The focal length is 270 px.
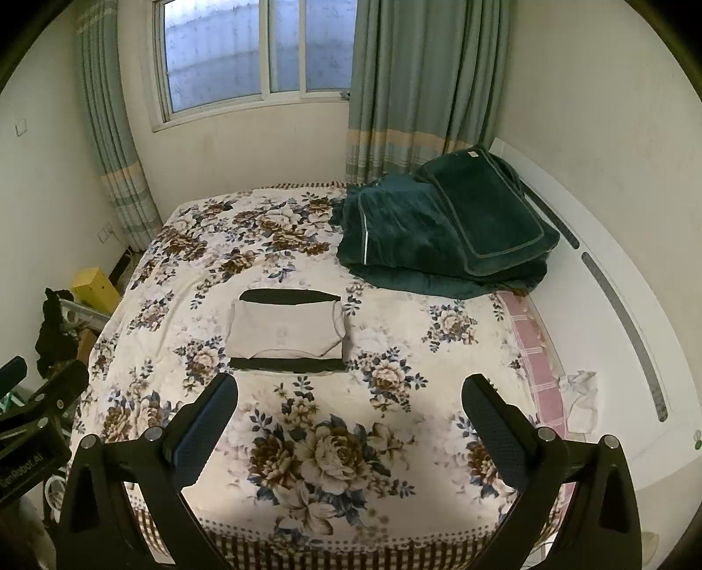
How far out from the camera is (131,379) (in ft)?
1.912

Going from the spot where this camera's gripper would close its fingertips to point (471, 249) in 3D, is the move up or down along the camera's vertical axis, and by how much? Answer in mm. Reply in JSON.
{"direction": "up", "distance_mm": 177}

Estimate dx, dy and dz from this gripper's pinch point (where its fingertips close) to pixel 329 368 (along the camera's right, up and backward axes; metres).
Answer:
(-0.042, -0.126, -0.466)

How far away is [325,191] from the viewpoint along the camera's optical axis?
1.194m

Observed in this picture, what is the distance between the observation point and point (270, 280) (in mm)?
849

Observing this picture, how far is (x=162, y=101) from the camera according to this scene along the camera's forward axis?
3.316 ft

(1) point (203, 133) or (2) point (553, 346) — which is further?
(1) point (203, 133)

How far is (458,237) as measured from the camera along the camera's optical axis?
781mm

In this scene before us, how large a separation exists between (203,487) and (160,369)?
35.7 centimetres

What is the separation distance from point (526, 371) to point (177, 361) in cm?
101.1

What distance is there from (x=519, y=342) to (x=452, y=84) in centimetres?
115.1

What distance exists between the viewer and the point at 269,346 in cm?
56.1

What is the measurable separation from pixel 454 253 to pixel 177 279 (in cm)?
94.3

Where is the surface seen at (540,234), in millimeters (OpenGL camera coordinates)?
(594, 189, -666)

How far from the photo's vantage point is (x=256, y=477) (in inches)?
18.51

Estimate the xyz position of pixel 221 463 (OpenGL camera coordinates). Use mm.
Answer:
(-284, -379, -480)

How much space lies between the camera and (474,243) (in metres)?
0.750

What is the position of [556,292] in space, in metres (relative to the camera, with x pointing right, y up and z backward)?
(0.723, 0.012, -0.736)

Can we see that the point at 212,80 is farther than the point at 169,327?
Yes

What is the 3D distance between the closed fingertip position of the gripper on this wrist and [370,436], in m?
0.514

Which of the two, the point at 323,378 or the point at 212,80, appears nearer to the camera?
the point at 323,378

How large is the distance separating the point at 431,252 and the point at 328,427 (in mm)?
567

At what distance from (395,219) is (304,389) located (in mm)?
571

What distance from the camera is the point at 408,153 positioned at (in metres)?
1.244

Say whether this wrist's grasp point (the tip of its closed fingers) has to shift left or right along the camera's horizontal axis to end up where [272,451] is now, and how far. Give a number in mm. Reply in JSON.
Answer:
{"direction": "left", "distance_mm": 168}
